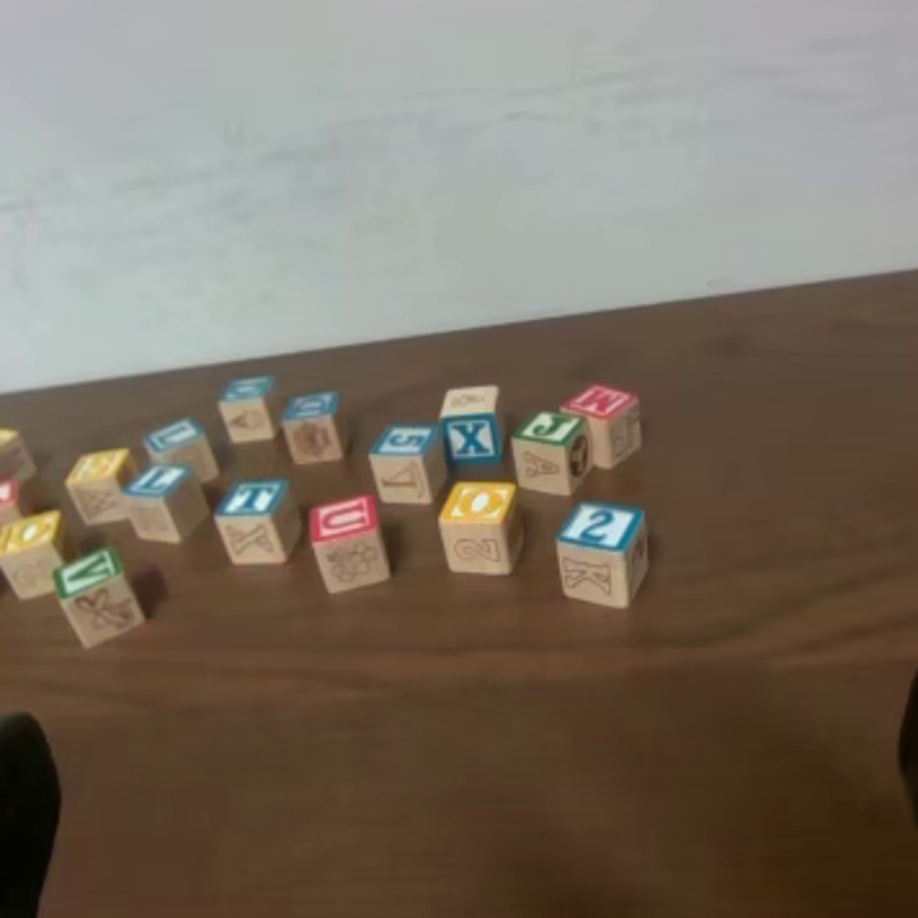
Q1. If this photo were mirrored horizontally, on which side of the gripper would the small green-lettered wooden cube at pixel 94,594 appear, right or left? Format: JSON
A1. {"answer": "right"}

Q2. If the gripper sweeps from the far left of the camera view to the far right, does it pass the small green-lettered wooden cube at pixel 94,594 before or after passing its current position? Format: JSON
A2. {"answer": "before"}

